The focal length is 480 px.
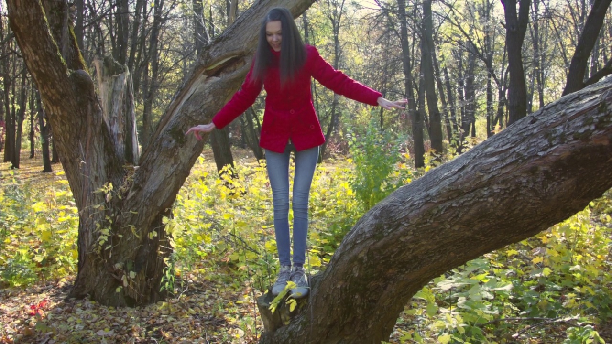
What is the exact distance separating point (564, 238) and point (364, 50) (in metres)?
19.4

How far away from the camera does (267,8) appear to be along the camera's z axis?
438cm

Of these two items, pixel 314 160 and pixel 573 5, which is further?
pixel 573 5

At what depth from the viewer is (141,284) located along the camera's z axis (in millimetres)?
4602

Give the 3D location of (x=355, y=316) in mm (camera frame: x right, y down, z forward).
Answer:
(288, 841, 2803)

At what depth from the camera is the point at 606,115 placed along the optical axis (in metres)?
1.84

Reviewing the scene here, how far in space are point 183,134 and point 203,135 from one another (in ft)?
0.61

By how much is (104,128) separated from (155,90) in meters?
13.3

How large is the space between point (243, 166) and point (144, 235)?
5060 mm

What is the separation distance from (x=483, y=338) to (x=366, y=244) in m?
1.24

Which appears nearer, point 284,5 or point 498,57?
point 284,5

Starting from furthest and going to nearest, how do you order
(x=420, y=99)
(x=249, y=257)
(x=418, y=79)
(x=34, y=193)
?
1. (x=418, y=79)
2. (x=420, y=99)
3. (x=34, y=193)
4. (x=249, y=257)

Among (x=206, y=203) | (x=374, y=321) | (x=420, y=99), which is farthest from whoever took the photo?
(x=420, y=99)

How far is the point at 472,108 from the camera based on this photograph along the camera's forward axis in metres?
22.6

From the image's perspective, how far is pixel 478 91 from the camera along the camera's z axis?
2430 centimetres

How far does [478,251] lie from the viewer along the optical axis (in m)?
2.39

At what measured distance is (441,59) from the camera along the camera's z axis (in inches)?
931

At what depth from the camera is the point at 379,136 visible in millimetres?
6473

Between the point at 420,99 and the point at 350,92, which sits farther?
the point at 420,99

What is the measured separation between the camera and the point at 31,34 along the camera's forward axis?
13.3ft

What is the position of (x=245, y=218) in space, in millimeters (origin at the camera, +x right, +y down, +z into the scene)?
(-577, 444, 4637)

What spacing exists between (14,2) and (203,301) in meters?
3.13

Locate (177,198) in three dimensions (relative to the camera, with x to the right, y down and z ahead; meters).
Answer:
(-1.44, 0.30, 5.40)
